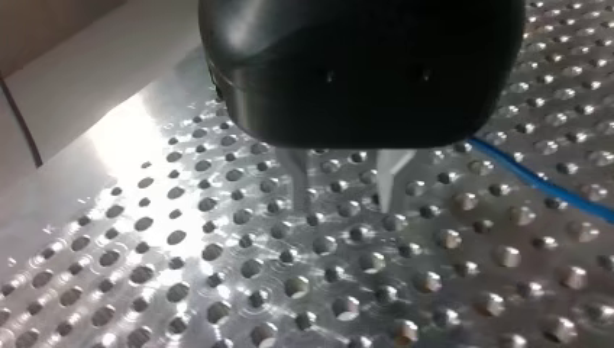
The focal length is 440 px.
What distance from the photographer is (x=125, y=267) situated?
0.180 m

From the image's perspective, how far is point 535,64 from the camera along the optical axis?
0.225m

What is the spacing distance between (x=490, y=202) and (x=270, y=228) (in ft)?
0.285

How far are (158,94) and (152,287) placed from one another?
147 mm

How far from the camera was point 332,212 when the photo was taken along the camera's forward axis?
0.180 metres

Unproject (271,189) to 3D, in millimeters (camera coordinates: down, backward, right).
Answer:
(1, -197, -18)

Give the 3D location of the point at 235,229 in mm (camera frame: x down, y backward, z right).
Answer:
(18, -184, -32)

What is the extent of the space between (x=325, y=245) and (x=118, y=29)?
2.287 m

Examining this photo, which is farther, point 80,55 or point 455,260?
point 80,55

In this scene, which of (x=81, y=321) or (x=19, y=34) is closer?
(x=81, y=321)

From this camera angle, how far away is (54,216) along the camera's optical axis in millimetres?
210

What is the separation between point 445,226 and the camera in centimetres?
16.5

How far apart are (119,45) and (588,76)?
210.2 cm

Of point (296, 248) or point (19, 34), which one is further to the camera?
point (19, 34)

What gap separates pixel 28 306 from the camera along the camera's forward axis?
0.572ft

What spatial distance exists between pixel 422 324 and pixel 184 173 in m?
0.133

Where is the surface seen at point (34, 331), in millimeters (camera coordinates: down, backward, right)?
(54, -165, -104)

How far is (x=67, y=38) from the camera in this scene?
215.9 cm

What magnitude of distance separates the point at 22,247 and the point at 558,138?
0.786 ft

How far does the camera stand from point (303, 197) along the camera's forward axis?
189 mm

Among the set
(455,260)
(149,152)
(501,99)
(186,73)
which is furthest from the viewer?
(186,73)

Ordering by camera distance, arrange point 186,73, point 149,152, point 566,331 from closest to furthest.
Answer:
point 566,331 < point 149,152 < point 186,73

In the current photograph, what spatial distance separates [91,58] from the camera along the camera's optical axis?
1917 millimetres
